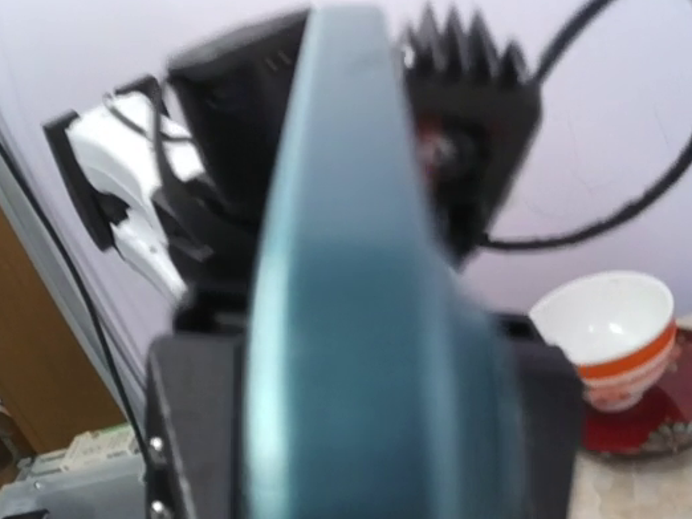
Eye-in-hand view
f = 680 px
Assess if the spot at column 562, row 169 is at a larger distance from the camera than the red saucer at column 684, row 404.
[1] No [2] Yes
[2]

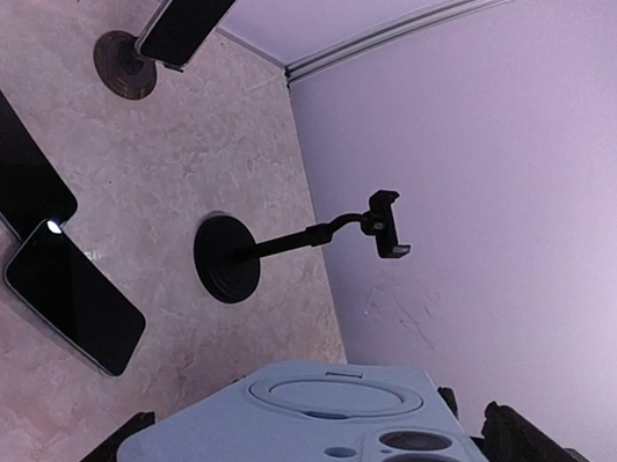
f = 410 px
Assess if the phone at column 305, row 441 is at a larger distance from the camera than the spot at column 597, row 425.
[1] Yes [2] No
[2]

